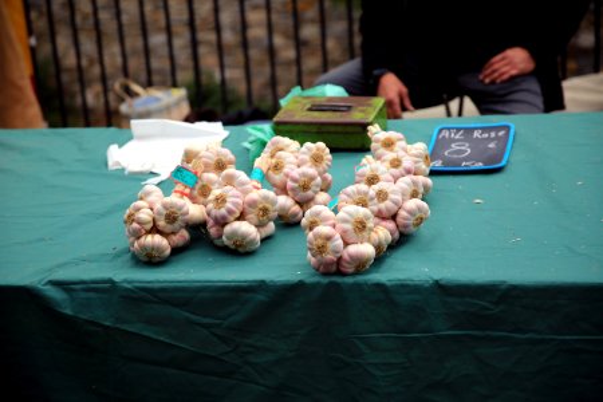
Tell which is farther away: the bunch of garlic at [231, 200] or the chalkboard sign.
Looks like the chalkboard sign.

Estimate the bunch of garlic at [231, 200]'s real width, not how big it looks in the image. (in meters)
Around 0.1 metres across.

